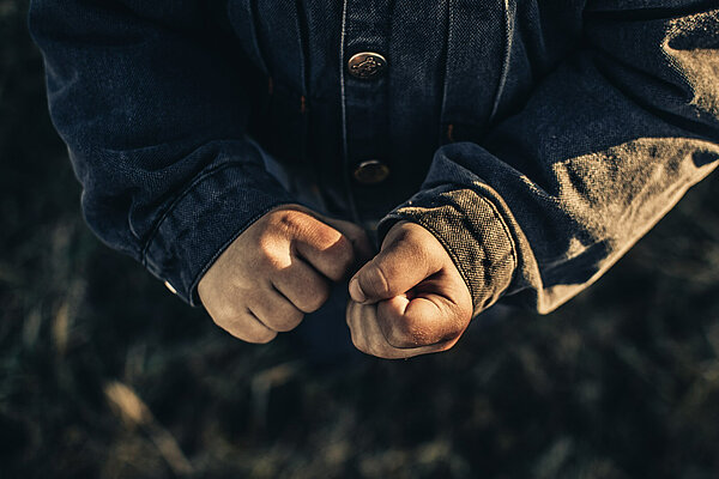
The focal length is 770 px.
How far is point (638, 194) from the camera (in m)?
0.391
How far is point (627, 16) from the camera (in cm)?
36.9
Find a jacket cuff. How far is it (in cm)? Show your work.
Location: (209, 223)
Opposite edges: (156, 276), (263, 169)
Size in the image = sqrt((263 - 156)^2 + (276 - 169)^2) = 151 px
True size ≈ 7.8 cm
Distance = focal length * true size / size in the image = 770 * 7.8 / 151 = 39.8 cm
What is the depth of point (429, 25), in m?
0.365
